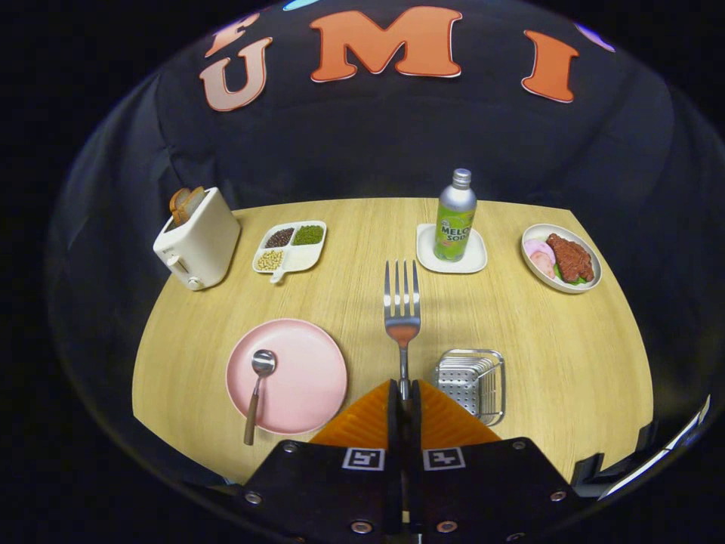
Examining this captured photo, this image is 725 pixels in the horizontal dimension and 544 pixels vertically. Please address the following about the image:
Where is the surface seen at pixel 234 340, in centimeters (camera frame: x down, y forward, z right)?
(13.9, 40.2, -24.4)

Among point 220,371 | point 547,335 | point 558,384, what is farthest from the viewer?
point 220,371

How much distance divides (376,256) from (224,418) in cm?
45.7

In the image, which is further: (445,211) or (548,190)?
(548,190)

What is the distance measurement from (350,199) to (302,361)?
495 millimetres

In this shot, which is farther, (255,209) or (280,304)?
(255,209)

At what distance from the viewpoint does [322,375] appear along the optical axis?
1.089 feet

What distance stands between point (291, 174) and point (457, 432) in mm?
809

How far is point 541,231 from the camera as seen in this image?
433 millimetres

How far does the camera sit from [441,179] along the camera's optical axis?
617 mm

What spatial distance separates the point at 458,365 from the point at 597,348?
274 millimetres

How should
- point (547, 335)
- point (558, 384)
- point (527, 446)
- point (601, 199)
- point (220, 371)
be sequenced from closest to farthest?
point (527, 446), point (558, 384), point (547, 335), point (220, 371), point (601, 199)

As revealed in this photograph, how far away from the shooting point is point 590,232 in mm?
576

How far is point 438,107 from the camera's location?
441mm

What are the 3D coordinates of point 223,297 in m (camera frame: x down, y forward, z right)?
(0.058, 0.478, -0.308)

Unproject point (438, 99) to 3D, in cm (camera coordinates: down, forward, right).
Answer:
(-46.8, 42.1, 14.9)

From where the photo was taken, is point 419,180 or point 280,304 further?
point 419,180

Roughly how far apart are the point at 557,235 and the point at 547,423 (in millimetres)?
448

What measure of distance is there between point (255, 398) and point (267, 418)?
0.04m

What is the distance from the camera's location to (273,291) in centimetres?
46.6

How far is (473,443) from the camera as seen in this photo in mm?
64

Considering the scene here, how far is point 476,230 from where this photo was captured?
484mm

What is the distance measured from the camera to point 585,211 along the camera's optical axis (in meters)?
0.54
